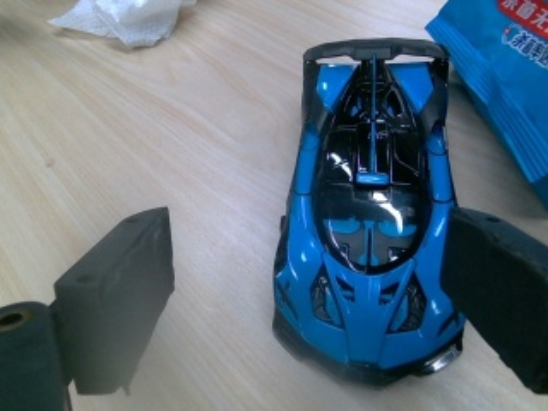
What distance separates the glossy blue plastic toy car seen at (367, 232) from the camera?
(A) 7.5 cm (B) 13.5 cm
(B)

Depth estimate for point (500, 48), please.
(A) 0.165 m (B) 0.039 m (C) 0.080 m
(A)

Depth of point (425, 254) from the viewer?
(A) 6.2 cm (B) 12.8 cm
(B)

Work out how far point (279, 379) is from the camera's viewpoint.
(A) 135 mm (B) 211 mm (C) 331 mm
(A)

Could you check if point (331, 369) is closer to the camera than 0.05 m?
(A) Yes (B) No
(B)

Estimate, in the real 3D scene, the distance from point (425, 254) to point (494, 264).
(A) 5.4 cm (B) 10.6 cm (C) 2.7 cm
(A)

